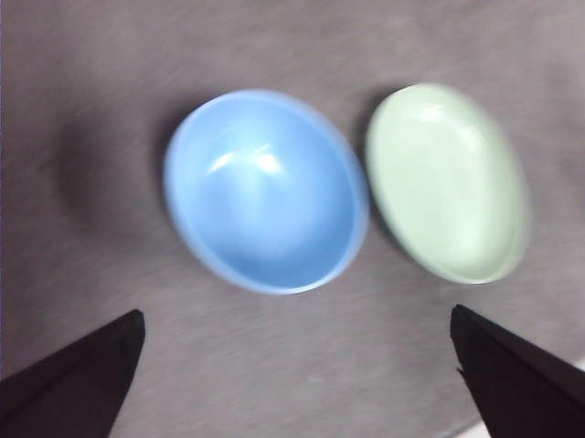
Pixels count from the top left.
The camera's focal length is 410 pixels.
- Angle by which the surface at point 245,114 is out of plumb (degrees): 23 deg
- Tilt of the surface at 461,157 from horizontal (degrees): 7 deg
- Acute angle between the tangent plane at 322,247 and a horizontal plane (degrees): 55 deg
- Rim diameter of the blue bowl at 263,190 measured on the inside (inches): 5 in
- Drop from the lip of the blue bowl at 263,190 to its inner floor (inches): 2 in
